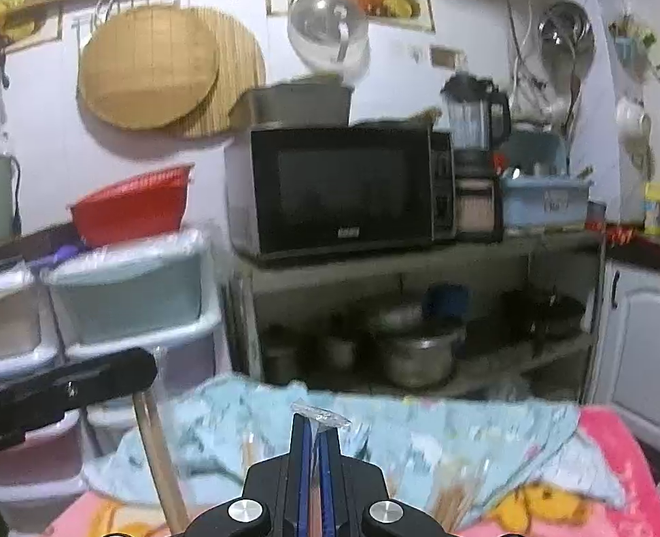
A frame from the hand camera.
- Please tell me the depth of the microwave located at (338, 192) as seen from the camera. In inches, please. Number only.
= 32.9
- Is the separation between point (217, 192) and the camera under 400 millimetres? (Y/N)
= N
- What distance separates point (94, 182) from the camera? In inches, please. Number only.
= 38.3
